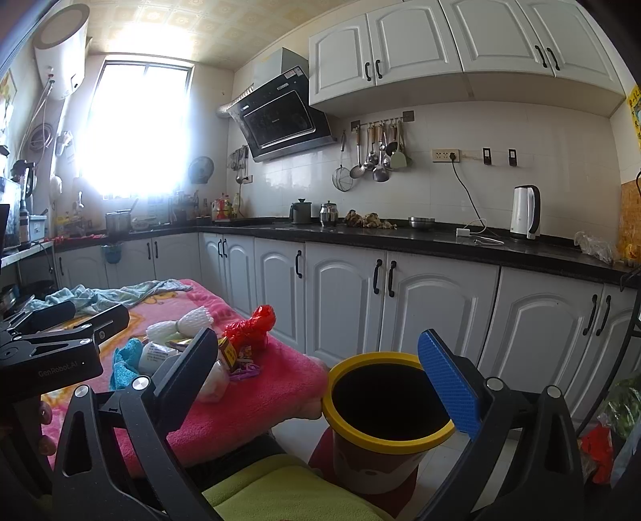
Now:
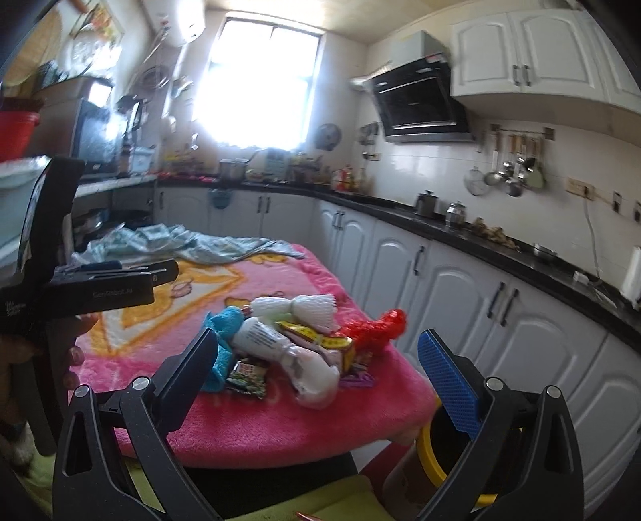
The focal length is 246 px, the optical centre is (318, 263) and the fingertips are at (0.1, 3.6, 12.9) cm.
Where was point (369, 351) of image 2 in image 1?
[247, 345]
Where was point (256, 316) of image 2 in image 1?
[151, 340]
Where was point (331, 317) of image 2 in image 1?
[210, 326]
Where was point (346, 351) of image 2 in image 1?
[224, 348]
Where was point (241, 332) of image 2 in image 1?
[143, 356]
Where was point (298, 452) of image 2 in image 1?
[209, 438]
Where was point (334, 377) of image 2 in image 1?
[219, 371]
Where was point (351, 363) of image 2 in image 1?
[235, 359]
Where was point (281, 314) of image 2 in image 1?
[171, 334]
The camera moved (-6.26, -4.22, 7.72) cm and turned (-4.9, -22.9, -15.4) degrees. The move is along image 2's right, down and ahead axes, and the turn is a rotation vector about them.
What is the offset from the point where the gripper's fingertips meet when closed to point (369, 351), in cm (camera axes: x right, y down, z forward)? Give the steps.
Same point in image 1: (247, 345)
Lens distortion: small
Corrected for the turn = (247, 345) rotated by (4.9, 22.9, 15.4) degrees = (332, 312)
Disparity in y = 312 - 351 = -39 px
Pixels from centre = 312 - 263 = 49 px
Depth = (focal length · move down - pixels from centre · move ahead) / disparity = (246 · (-4.22) - 49 · 7.72) / (-39) = (-1038.12 - 378.28) / (-39) = -1416.4 / (-39) = 36.3 cm
Right of the camera ≈ 8.0 cm
Down from the camera ≈ 13.9 cm
Offset = (right, down, depth) - fingertips = (8.0, 13.9, 36.3) - (0.1, 3.6, 12.9) = (7.9, 10.3, 23.4) cm
Would the fingertips close on that exact spot? no
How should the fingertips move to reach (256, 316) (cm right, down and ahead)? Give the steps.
Same point in image 1: (151, 340)
Lens distortion: too large to triangulate
Depth ≈ 36.8 cm
Right of the camera ≈ -9.6 cm
Down from the camera ≈ 8.3 cm
Offset = (right, down, depth) - fingertips = (-9.6, 8.3, 36.8) - (0.1, 3.6, 12.9) = (-9.7, 4.7, 23.9) cm
Would the fingertips close on that exact spot? no
